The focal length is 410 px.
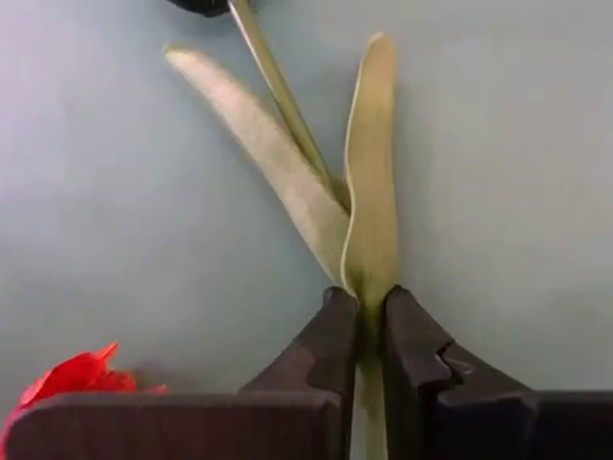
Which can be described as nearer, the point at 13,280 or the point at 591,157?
the point at 591,157

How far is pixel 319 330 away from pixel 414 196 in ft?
0.17

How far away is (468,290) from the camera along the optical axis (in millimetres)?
109

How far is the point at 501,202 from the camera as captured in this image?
0.358ft

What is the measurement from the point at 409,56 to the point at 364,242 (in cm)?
5.4

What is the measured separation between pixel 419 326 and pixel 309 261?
43 mm

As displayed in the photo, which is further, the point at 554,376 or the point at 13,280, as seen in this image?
the point at 13,280

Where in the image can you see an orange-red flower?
(65, 385)

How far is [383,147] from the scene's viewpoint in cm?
11.0

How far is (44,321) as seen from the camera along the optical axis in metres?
0.13

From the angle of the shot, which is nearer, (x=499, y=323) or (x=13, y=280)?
(x=499, y=323)

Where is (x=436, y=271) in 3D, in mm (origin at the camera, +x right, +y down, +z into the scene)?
(35, 11, 111)

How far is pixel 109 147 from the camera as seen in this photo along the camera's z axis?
0.413 feet

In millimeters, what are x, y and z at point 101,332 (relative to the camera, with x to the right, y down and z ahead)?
(-61, 30, 124)

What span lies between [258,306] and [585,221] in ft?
0.30

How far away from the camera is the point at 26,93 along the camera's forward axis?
0.13 m

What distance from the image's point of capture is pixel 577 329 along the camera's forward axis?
10.5 centimetres

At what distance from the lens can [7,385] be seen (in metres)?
0.13
